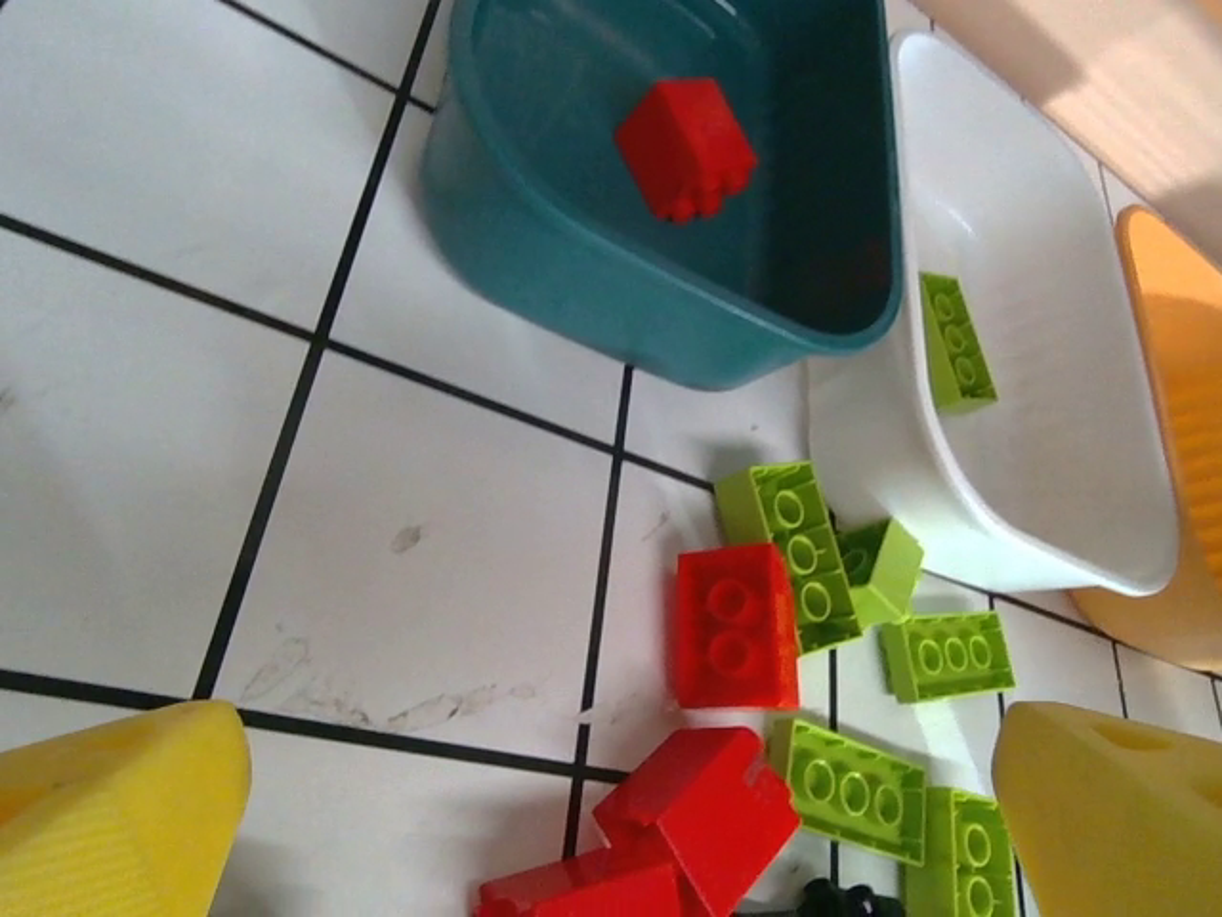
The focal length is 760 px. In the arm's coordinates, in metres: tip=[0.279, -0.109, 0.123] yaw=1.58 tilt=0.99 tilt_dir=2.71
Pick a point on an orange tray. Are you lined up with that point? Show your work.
Orange tray: pixel (1173, 625)
Going straight down, the gripper lands at: (360, 757)
Gap right in the image ≈ 0.342 m
Gap up in the image ≈ 0.059 m
Image right, in the arm's axes = (cos(yaw), sin(yaw)) = (cos(1.58), sin(1.58)) = (-0.009, 1.000)
Image up, in the arm's axes = (-sin(yaw), cos(yaw)) = (-1.000, -0.009)
Move = gap right × image right + gap up × image up = 0.342 × (-0.009, 1.000) + 0.059 × (-1.000, -0.009) = (-0.062, 0.341) m
Target = tip + move = (0.279, -0.109) + (-0.062, 0.341) = (0.217, 0.232) m
Length of the move = √((-0.062)² + 0.341²) = 0.347 m
Lined up (within 0.02 m)? 0.347 ≥ 0.02, so no
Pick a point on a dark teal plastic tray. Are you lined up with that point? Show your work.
Dark teal plastic tray: pixel (537, 214)
Going straight down, the gripper lands at: (360, 757)
Gap right in the image ≈ 0.010 m
Gap up in the image ≈ 0.125 m
Image right, in the arm's axes = (cos(yaw), sin(yaw)) = (cos(1.58), sin(1.58)) = (-0.009, 1.000)
Image up, in the arm's axes = (-sin(yaw), cos(yaw)) = (-1.000, -0.009)
Move = gap right × image right + gap up × image up = 0.010 × (-0.009, 1.000) + 0.125 × (-1.000, -0.009) = (-0.125, 0.009) m
Target = tip + move = (0.279, -0.109) + (-0.125, 0.009) = (0.154, -0.100) m
Length of the move = √((-0.125)² + 0.009²) = 0.125 m
Lined up (within 0.02 m)? 0.125 ≥ 0.02, so no
